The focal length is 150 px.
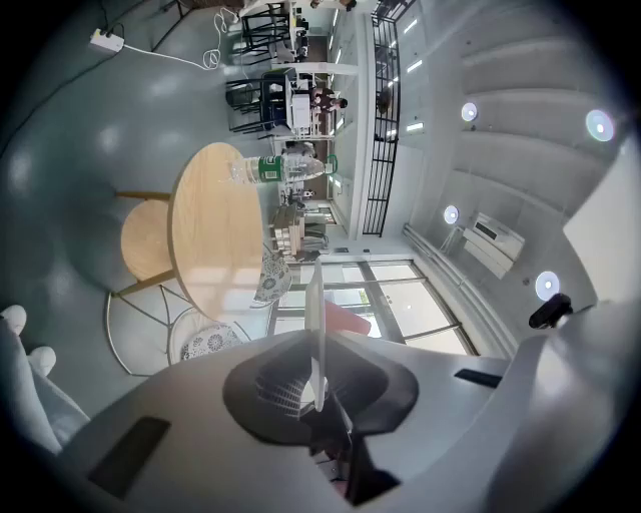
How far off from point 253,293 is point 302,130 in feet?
14.24

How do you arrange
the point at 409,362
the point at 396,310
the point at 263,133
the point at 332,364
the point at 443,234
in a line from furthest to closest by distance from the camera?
the point at 443,234 > the point at 396,310 > the point at 263,133 > the point at 332,364 > the point at 409,362

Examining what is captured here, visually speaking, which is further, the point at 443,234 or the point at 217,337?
the point at 443,234

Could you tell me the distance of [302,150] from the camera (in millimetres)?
4729

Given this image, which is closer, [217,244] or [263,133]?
[217,244]

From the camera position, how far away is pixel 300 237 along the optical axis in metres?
3.87

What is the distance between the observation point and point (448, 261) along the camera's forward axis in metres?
3.34

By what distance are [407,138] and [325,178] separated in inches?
130.88

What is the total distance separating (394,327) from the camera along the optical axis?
278.7 centimetres

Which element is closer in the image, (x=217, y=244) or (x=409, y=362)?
(x=409, y=362)

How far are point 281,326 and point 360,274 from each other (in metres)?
2.40

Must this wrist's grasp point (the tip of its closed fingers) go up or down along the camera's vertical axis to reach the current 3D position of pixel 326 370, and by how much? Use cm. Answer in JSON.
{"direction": "down", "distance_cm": 3.0}

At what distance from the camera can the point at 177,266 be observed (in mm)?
212

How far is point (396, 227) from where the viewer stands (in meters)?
4.96

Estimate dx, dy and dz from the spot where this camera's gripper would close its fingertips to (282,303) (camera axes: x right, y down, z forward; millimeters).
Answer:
(-797, 1024, 3251)

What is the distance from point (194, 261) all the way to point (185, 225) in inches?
2.91

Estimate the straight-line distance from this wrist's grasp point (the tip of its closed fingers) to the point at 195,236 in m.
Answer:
0.32

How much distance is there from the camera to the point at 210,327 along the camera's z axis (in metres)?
0.59

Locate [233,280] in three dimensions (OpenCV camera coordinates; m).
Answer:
(-0.263, 0.075, 0.441)

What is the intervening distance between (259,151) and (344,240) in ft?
11.01

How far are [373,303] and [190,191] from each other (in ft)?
11.96

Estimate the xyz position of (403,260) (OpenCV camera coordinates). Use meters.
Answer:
(2.709, 0.113, 4.407)

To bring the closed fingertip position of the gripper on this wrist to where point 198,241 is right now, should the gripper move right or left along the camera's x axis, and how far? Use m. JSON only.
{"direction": "left", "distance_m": 0.261}

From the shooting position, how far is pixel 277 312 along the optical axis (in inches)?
125.52

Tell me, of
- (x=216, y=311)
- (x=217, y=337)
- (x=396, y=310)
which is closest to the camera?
(x=216, y=311)

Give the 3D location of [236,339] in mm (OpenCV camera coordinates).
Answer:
(-444, 459, 721)

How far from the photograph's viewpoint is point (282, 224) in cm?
315.2
